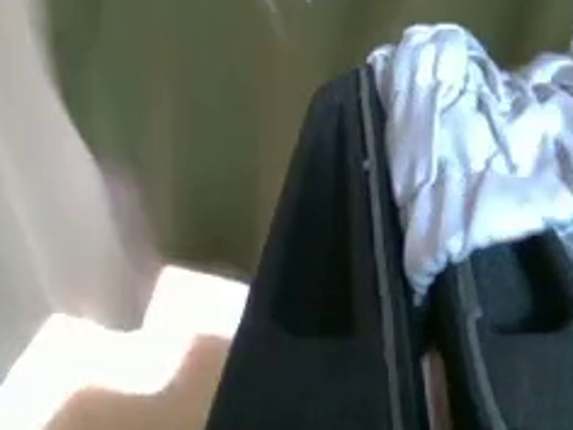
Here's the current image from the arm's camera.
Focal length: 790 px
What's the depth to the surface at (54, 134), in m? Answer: 0.713 metres.
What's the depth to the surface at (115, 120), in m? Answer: 0.726 metres.
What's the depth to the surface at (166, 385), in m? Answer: 1.024 metres.
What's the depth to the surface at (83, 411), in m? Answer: 0.998 metres.
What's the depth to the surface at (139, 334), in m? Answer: 0.995 metres.
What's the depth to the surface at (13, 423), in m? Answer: 0.954 metres.
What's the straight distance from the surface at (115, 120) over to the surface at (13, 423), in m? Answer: 0.427 metres.
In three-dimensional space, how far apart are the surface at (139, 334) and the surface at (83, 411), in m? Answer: 0.114 metres.
